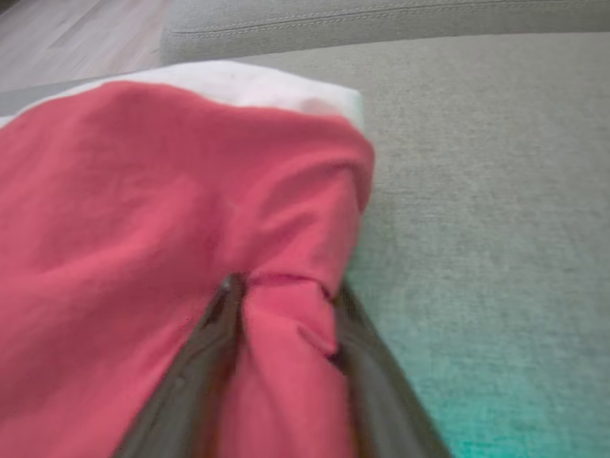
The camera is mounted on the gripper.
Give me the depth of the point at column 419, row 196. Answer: 12.4cm.
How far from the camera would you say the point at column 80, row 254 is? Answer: 8.6cm.
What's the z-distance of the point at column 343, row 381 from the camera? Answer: 7.3cm.
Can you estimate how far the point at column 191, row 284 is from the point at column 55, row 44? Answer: 180.2cm.
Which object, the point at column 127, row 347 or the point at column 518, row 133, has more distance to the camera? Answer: The point at column 518, row 133.
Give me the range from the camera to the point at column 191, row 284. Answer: 9.2cm.
